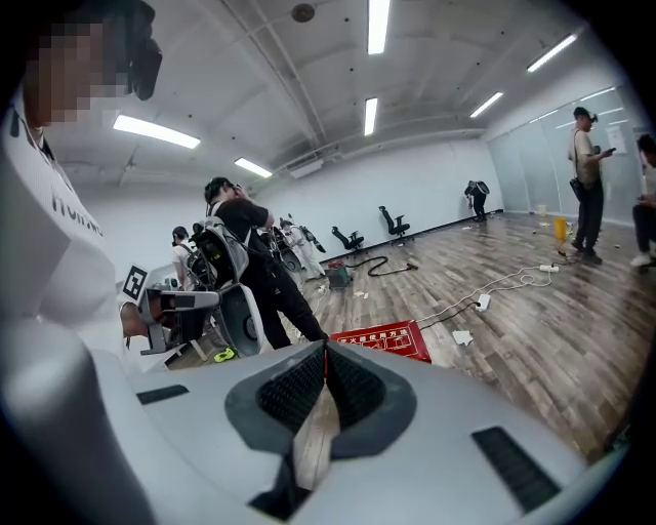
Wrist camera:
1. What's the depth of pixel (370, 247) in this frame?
15.1 ft
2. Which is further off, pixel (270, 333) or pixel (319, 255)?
Pixel (319, 255)
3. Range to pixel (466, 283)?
4.5 ft
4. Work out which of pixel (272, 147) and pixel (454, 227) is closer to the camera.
Pixel (272, 147)
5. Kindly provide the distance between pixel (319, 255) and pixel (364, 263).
6.1 ft
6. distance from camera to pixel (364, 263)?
11.4 ft
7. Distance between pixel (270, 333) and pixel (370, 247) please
13.4 ft
